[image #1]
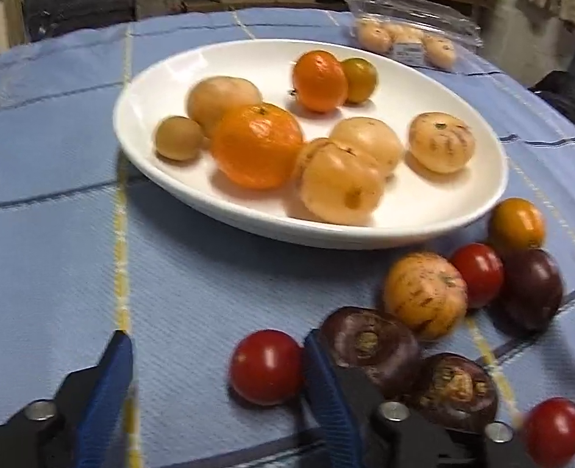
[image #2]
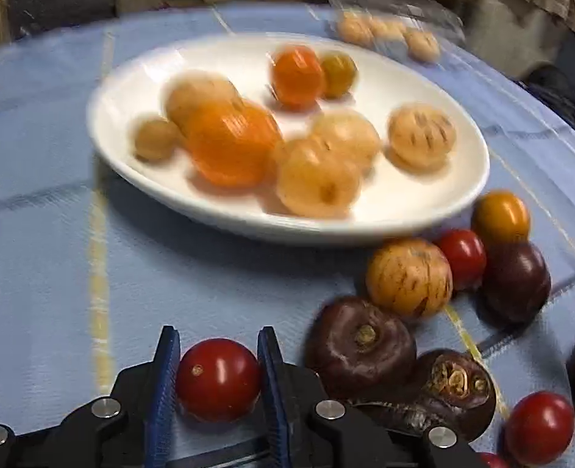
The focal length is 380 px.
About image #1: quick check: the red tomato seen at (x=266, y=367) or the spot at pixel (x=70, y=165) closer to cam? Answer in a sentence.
That would be the red tomato seen at (x=266, y=367).
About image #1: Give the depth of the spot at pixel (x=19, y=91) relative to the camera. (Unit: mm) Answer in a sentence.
Its depth is about 304 millimetres.
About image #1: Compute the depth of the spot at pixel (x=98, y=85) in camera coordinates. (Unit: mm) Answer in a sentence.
The depth is 307 millimetres.
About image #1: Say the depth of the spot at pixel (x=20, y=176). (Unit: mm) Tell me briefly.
203 millimetres, roughly.
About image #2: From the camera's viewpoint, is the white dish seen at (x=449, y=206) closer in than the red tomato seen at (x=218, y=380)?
no
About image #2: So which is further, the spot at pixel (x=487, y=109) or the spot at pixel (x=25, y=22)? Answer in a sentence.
The spot at pixel (x=25, y=22) is further.
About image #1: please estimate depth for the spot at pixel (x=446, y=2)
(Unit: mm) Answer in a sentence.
I'd say 1241 millimetres.
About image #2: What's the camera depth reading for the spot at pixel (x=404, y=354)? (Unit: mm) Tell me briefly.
Looks like 127 millimetres.
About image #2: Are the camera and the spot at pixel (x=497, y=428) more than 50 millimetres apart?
yes
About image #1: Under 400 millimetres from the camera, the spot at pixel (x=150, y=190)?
yes
